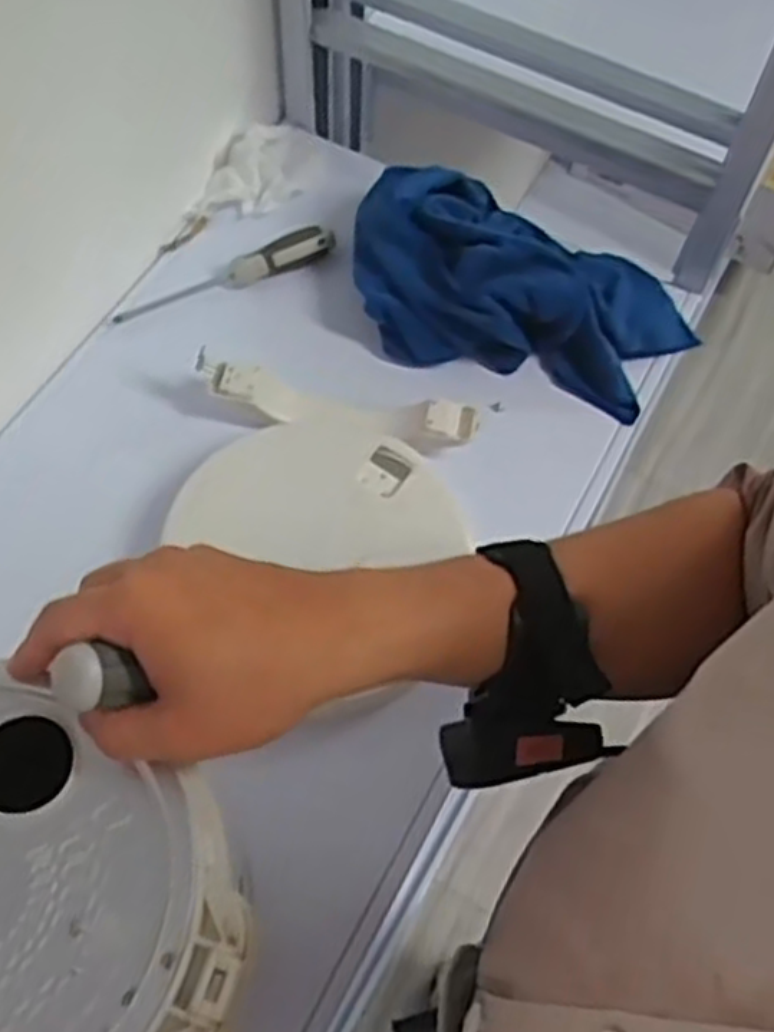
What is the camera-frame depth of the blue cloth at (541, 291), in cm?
78.1
